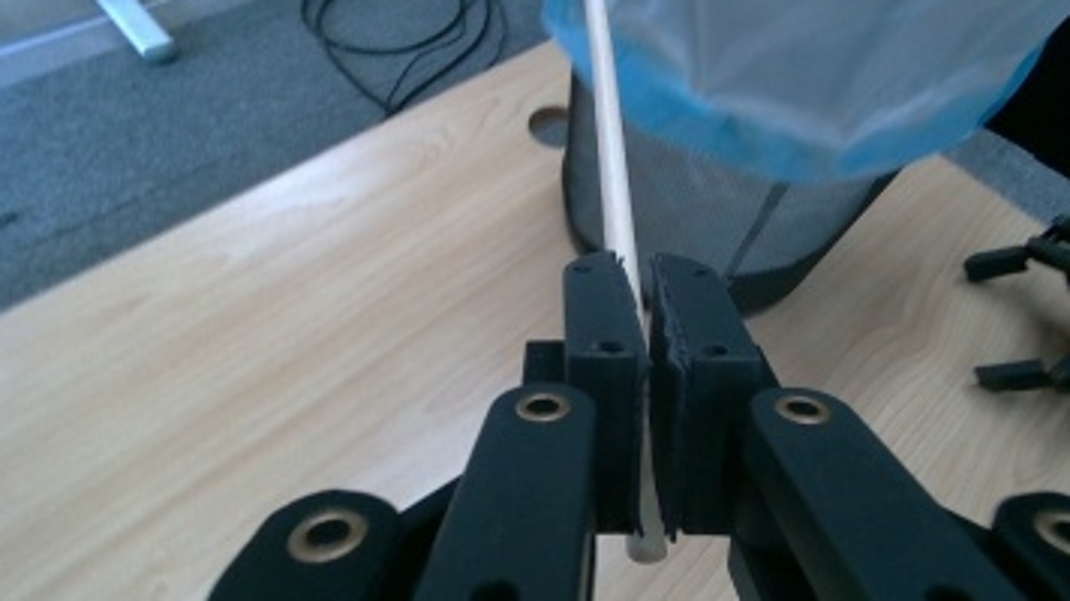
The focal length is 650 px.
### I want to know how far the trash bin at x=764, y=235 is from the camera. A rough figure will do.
Approx. 37 centimeters

